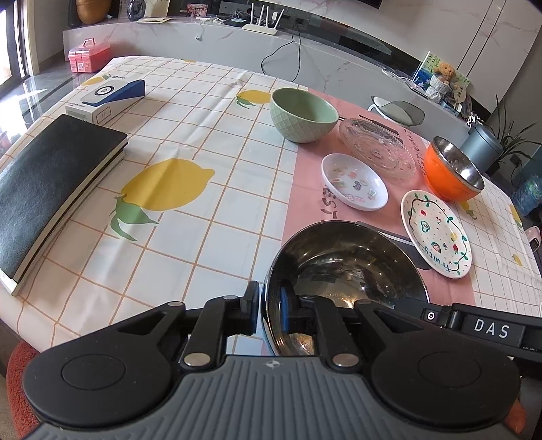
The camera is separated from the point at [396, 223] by 30 centimeters.
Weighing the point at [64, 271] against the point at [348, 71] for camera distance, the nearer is the point at [64, 271].
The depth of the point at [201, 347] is 6 centimeters.
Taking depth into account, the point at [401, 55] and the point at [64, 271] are 191 centimeters apart.
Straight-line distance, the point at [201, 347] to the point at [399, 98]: 163 centimeters.
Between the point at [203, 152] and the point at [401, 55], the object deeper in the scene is the point at [401, 55].
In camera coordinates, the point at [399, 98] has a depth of 124 centimeters.
